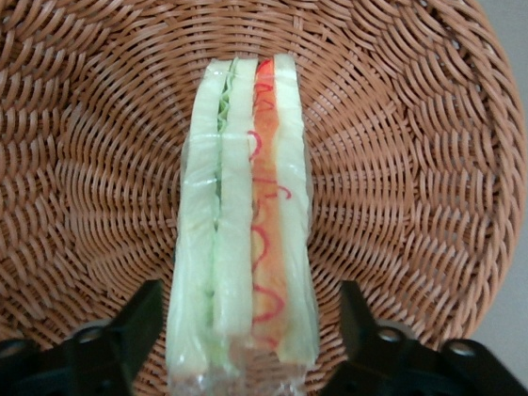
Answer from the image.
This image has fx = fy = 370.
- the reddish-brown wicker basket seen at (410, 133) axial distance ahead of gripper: 0.064 metres
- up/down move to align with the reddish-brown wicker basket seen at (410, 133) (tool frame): up by 0.068 metres
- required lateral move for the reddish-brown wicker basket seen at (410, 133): right
